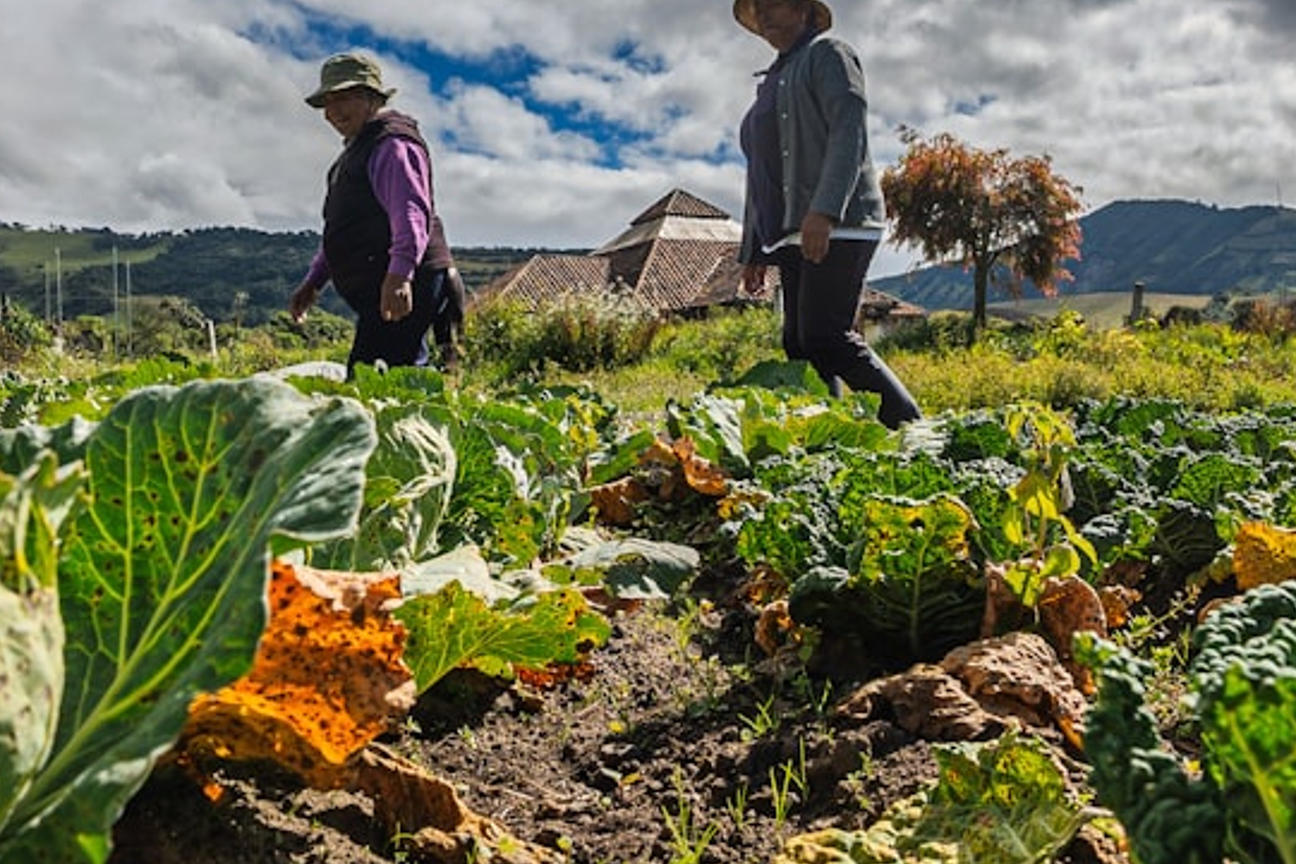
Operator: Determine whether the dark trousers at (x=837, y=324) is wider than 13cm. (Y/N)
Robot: Y
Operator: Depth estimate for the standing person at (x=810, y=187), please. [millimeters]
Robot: The depth is 4638mm.
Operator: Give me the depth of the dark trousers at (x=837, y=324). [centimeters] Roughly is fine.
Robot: Looks like 477cm.
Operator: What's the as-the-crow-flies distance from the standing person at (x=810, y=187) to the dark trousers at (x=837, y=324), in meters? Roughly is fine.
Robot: It comes to 0.49m.
